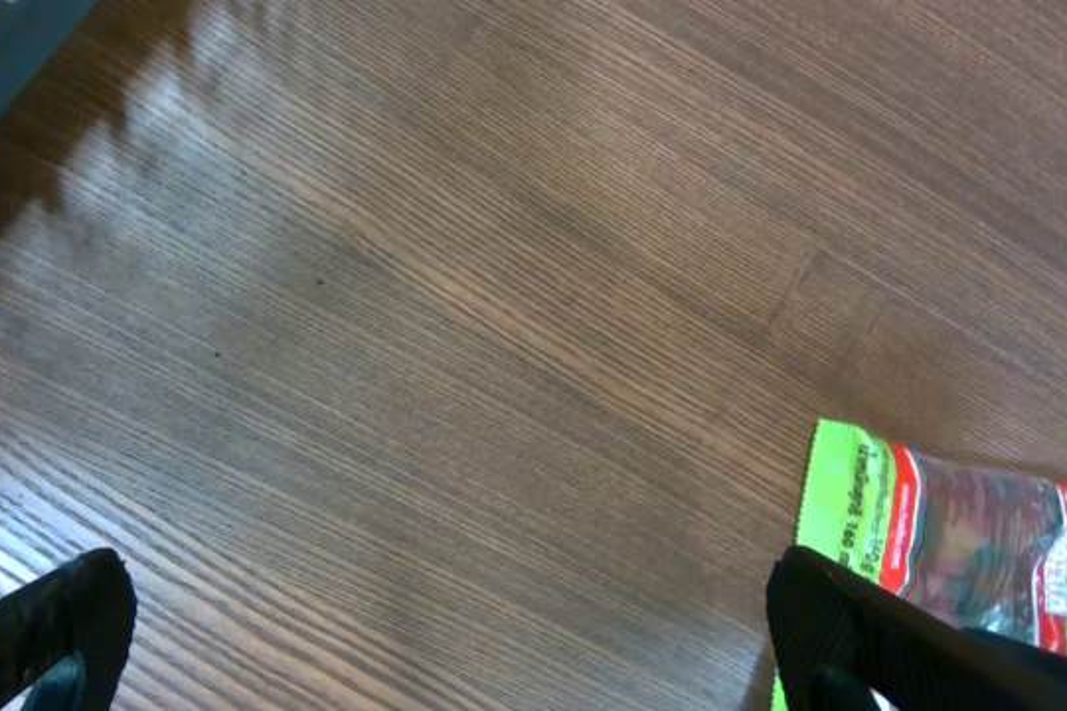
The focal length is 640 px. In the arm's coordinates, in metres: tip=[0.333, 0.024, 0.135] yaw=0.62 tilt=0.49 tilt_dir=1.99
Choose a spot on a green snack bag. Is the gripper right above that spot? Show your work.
Green snack bag: at (951, 532)
Going straight down, the gripper lands at: (410, 456)
Error right in the picture ≈ 0.226 m
Error up in the picture ≈ -0.033 m
Picture right, in the arm's axes = (cos(yaw), sin(yaw)) = (cos(0.62), sin(0.62)) = (0.814, 0.581)
Picture up, in the arm's axes = (-sin(yaw), cos(yaw)) = (-0.581, 0.814)
Move = error right * picture right + error up * picture up = 0.226 * (0.814, 0.581) + (-0.033) * (-0.581, 0.814) = (0.203, 0.104) m
Target = tip + move = (0.333, 0.024) + (0.203, 0.104) = (0.536, 0.128) m
Distance to move = sqrt(0.203^2 + 0.104^2) = 0.228 m
Lined up (within 0.02 m)? 0.228 >= 0.02, so no
